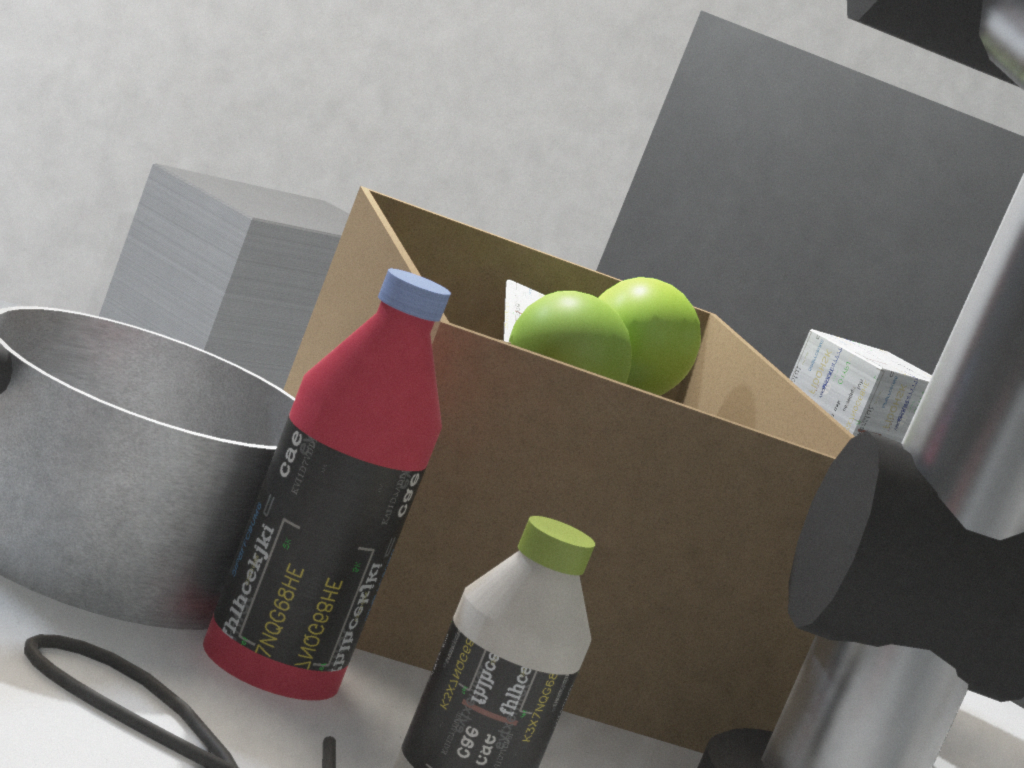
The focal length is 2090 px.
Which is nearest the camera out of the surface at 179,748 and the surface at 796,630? surface at 179,748
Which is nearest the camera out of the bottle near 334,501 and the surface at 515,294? bottle near 334,501
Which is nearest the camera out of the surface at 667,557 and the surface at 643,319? surface at 667,557
